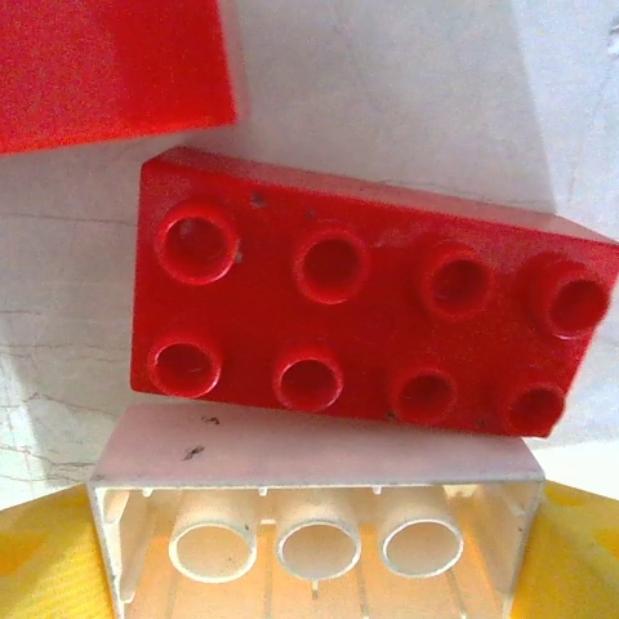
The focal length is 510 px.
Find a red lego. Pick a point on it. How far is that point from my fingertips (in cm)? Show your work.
Where the fingertips would meet: at (315, 502), depth ≈ 9.3 cm
Red lego: at (302, 290), depth ≈ 6.3 cm
Forward = object depth − fingertip depth = 6.3 − 9.3 = -3.0 cm
Right of the fingertips ≈ -0.2 cm
Down from the fingertips ≈ -3.8 cm
Distance = √(forward² + right² + down²) = √((-3.0)² + (-0.2)² + (-3.8)²) = 4.8 cm
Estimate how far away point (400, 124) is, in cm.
7.6
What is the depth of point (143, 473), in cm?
7.0
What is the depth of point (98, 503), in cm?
6.9
